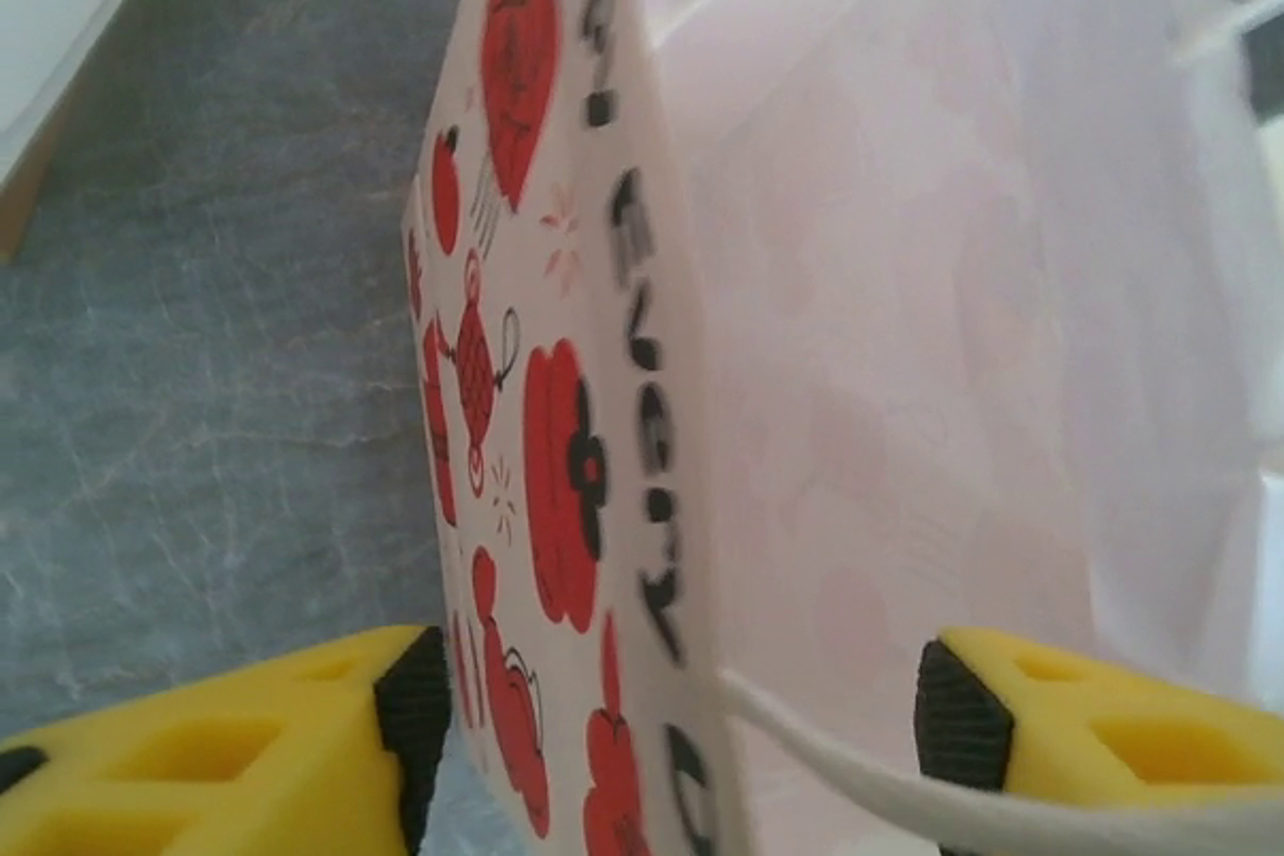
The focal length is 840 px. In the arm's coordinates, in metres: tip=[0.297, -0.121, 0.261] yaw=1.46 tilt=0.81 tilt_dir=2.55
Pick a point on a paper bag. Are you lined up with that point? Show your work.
Paper bag: pixel (854, 305)
Where the gripper would land, going straight down: (681, 665)
Error right in the image ~ 0.102 m
Error up in the image ~ 0.083 m
Image right, in the arm's axes = (cos(yaw), sin(yaw)) = (cos(1.46), sin(1.46)) = (0.111, 0.994)
Image up, in the arm's axes = (-sin(yaw), cos(yaw)) = (-0.994, 0.111)
Move = error right * image right + error up * image up = 0.102 * (0.111, 0.994) + 0.083 * (-0.994, 0.111) = (-0.071, 0.111) m
New position = tip + move = (0.297, -0.121) + (-0.071, 0.111) = (0.226, -0.010) m
Distance to move = sqrt((-0.071)**2 + 0.111**2) = 0.132 m
Lined up (within 0.02 m)? 0.132 >= 0.02, so no
